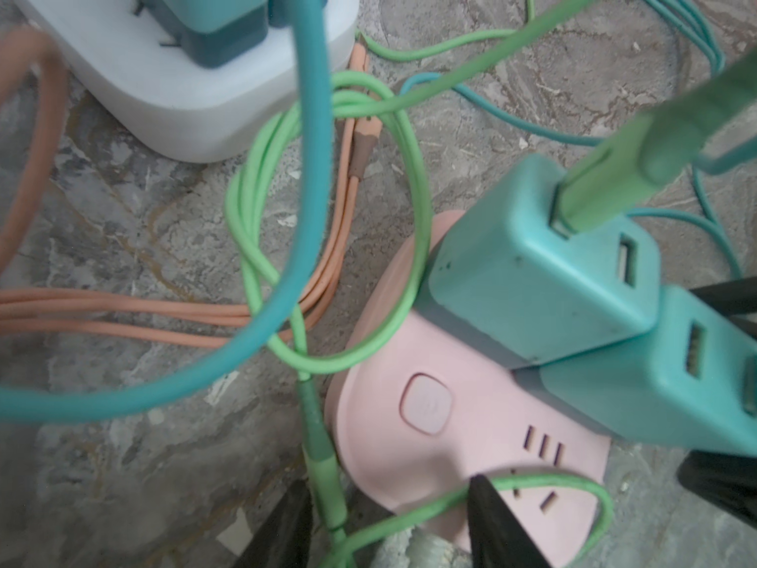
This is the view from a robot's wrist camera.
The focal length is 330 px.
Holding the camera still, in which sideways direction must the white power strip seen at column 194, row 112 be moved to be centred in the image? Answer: Right
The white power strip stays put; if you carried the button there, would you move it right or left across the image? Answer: Left
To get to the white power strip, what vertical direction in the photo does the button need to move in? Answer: Up
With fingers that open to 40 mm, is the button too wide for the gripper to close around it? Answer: No
